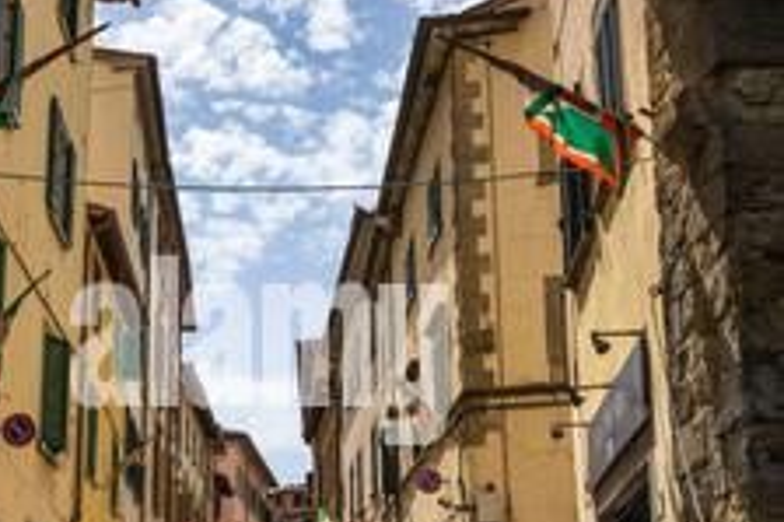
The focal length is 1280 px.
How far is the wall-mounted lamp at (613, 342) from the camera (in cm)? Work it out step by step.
Edge pixels: (589, 340), (646, 338)
Real span ≈ 33.6 cm
Span in pixels = √((646 − 589)² + (340 − 338)²) = 57 px
Distance = focal length × real span / span in pixels = 1280 × 33.6 / 57 = 754.5 cm
